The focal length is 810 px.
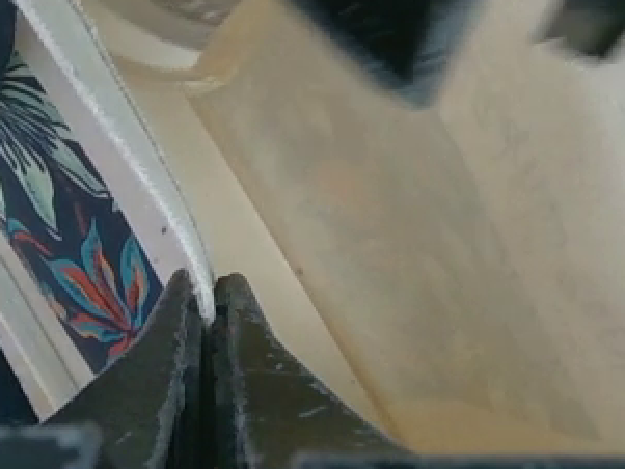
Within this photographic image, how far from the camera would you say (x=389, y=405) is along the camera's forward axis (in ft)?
1.211

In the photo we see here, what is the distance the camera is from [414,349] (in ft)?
1.128

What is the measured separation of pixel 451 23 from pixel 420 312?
0.239 metres

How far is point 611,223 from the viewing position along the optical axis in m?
0.243

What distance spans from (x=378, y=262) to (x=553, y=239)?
3.42 inches

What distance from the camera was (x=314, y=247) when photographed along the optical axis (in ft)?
1.152

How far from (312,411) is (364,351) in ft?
0.908

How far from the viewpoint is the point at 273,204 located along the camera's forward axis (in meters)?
0.350

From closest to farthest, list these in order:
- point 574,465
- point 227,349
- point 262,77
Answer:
point 574,465, point 227,349, point 262,77

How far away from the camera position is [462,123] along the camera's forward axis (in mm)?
263

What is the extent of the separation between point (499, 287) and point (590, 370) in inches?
1.52

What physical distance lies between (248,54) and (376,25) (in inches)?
8.68

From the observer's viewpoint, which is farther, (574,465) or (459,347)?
(459,347)

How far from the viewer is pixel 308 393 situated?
9.3 centimetres

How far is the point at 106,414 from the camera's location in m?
0.085

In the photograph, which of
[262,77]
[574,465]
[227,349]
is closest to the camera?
[574,465]

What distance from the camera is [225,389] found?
95 mm

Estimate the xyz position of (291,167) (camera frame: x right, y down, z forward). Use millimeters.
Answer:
(-9, -28, 337)

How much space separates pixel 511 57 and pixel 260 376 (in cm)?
16.5

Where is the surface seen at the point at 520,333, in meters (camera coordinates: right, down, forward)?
(0.071, 0.034, 0.294)

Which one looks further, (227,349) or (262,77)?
(262,77)

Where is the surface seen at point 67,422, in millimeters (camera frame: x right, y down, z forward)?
(-25, 19, 82)
